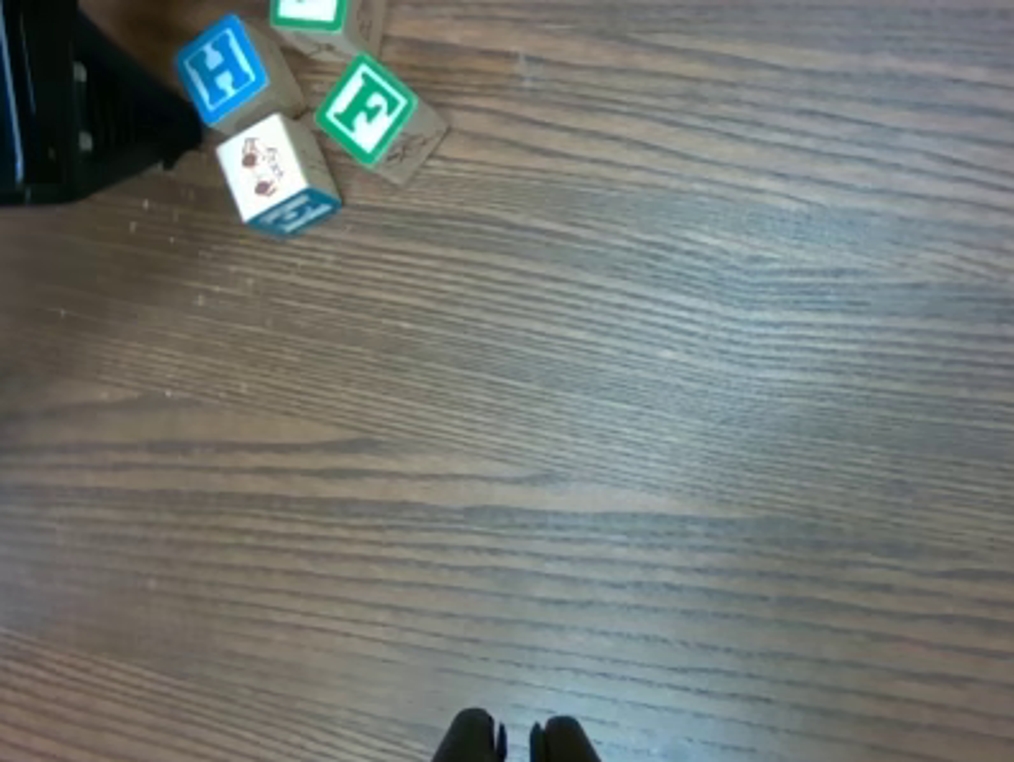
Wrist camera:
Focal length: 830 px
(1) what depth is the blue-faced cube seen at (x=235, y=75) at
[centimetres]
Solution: 30.0 centimetres
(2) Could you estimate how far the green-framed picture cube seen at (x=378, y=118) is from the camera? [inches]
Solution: 11.4 inches
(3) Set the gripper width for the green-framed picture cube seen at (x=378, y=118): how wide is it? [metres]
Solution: 0.039 metres
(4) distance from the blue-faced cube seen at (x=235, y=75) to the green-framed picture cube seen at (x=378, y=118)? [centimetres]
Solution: 6.0 centimetres
